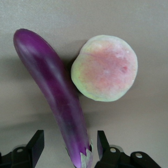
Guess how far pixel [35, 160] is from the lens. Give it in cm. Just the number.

12.4

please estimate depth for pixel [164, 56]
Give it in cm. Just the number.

22.5

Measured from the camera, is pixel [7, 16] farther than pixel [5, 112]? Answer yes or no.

no

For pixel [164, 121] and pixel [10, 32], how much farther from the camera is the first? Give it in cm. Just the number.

12.0

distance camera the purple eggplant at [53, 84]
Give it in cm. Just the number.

14.5

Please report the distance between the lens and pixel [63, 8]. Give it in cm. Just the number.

16.1

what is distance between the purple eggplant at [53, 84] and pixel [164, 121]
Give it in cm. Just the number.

24.3

